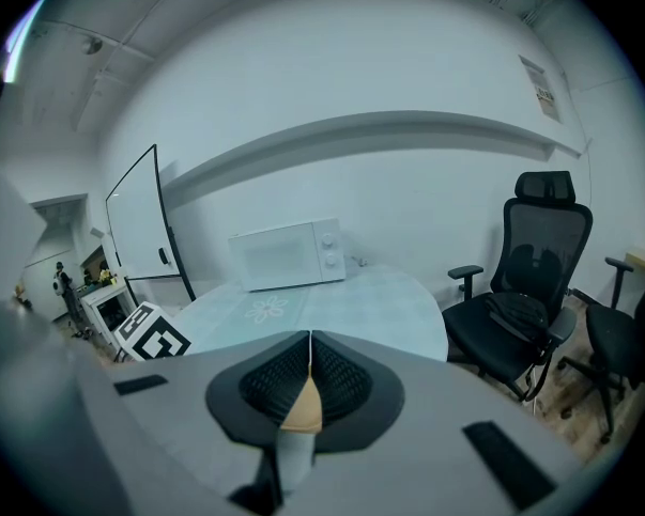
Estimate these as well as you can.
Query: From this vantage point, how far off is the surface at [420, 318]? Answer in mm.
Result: 366 mm
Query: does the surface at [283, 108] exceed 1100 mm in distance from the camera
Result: No
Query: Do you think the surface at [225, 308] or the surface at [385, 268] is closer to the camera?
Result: The surface at [225, 308]
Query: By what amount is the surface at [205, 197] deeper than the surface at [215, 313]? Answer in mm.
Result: 425 mm
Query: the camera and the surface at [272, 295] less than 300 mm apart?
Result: No
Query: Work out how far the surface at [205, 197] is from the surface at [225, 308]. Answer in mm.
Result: 879 mm
